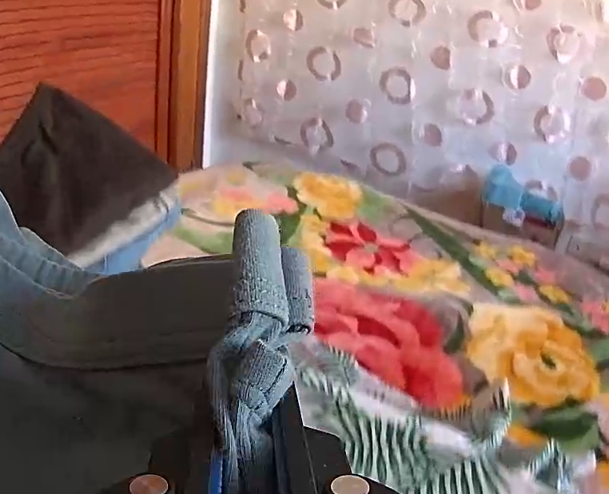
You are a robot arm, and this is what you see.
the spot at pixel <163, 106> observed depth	1.3 meters
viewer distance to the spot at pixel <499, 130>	1.8 meters
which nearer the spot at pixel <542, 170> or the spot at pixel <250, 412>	the spot at pixel <250, 412>
